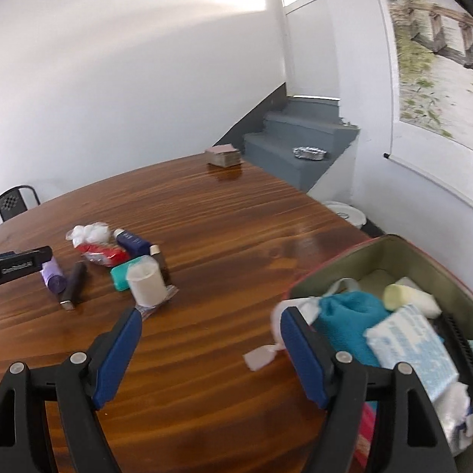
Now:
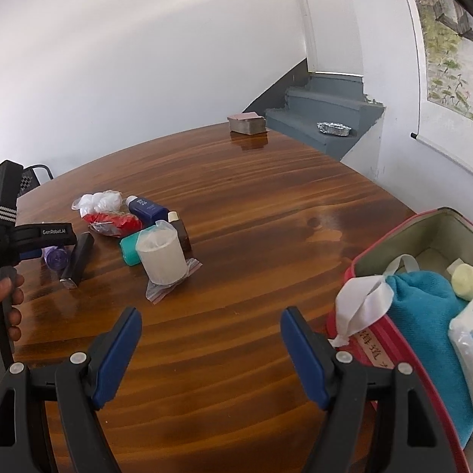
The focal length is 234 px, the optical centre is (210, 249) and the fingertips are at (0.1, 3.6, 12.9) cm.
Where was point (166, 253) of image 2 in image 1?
[150, 282]
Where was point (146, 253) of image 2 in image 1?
[133, 282]
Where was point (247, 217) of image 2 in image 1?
[218, 248]
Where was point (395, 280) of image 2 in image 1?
[328, 300]
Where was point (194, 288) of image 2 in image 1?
[173, 309]
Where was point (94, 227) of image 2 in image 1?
[86, 257]
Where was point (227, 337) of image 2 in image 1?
[199, 346]
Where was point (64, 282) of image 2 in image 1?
[64, 304]
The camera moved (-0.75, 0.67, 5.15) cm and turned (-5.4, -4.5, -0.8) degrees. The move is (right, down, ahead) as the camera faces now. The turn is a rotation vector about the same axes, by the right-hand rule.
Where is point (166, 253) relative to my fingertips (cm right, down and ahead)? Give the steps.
Same point in image 1: (150, 282)
Lens distortion: small
Corrected for the turn = (150, 282) rotated by (5.4, 4.5, 0.8) degrees = (169, 259)
Disparity in y = 259 - 253 = 6 px, too small to triangulate
Depth by eye ~ 18.7 cm
Right of the camera = (x - centre x) * depth / focal length = (166 - 210) * 18.7 / 234 = -3.5 cm
Down from the camera = (y - centre y) * depth / focal length = (253 - 249) * 18.7 / 234 = 0.3 cm
Offset = (right, down, depth) - fingertips = (-3.5, 0.3, 18.7) - (0.1, 3.6, 12.9) = (-3.6, -3.3, 5.8) cm
Would closing now pinch that exact spot? no
